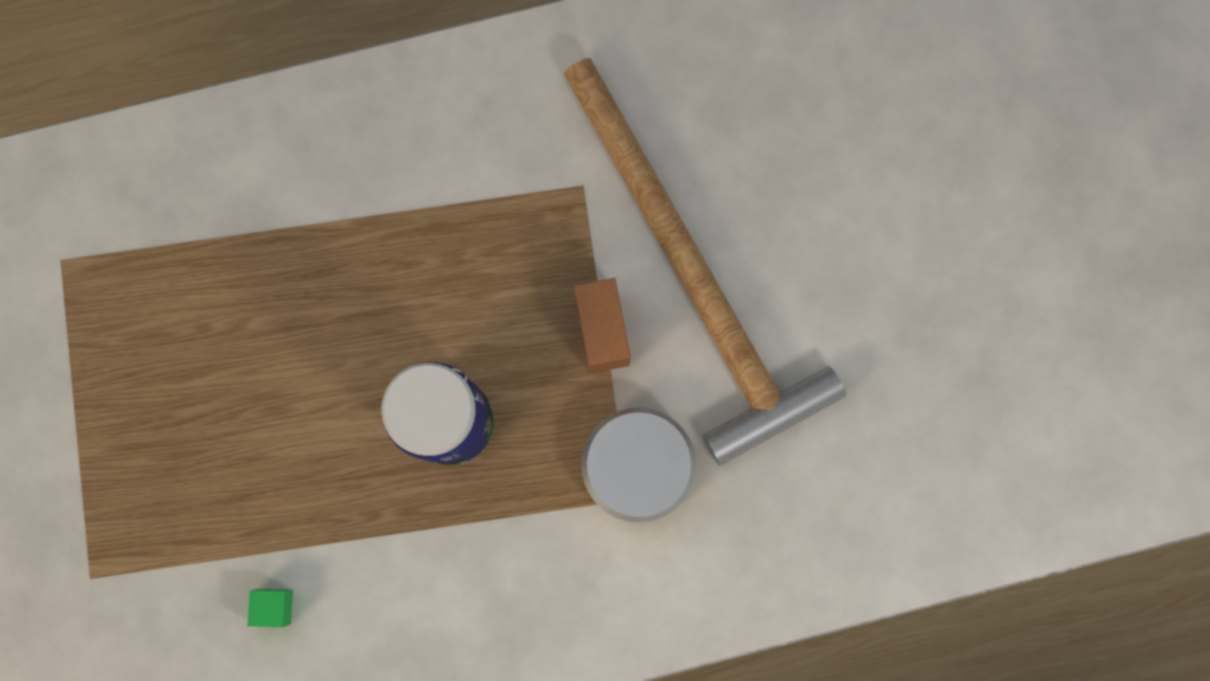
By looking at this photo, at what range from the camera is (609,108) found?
1.011 meters

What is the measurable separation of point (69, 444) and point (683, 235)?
1.633 feet

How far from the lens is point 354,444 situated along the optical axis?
3.285 ft

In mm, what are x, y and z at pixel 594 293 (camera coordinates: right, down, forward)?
(-8, -35, 957)

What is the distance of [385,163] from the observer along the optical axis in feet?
3.381

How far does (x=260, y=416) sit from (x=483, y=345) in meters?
0.180

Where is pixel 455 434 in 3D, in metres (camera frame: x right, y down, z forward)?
(-0.100, 0.062, 0.870)

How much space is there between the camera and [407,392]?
0.873 m

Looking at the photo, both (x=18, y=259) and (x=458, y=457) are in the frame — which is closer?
(x=458, y=457)

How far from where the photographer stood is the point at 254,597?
3.155 ft

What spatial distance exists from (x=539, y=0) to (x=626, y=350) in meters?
1.142

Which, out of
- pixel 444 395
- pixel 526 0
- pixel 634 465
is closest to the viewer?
pixel 444 395

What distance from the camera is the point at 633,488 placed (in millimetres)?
962

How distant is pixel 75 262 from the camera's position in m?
1.020

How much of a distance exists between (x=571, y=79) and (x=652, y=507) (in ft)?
1.106

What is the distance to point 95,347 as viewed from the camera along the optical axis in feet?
3.317

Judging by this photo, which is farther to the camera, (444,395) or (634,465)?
(634,465)
